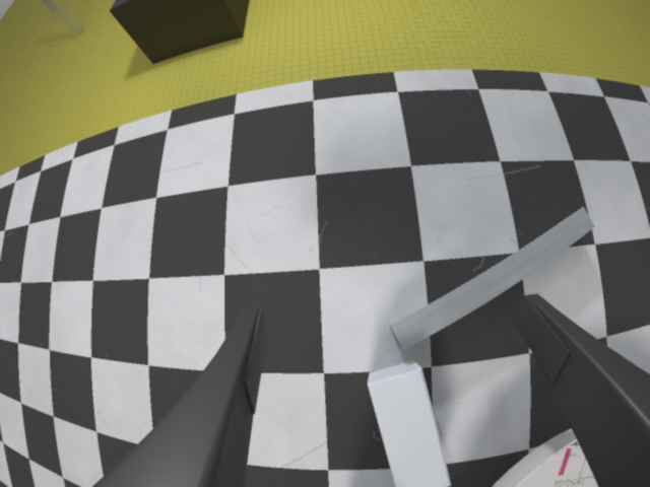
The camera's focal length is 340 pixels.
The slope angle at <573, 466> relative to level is 0°.
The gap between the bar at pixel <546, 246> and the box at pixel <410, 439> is 7 millimetres.
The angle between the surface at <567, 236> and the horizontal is 0°.
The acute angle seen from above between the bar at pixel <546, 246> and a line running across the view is 26°.
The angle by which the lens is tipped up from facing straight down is 17°.
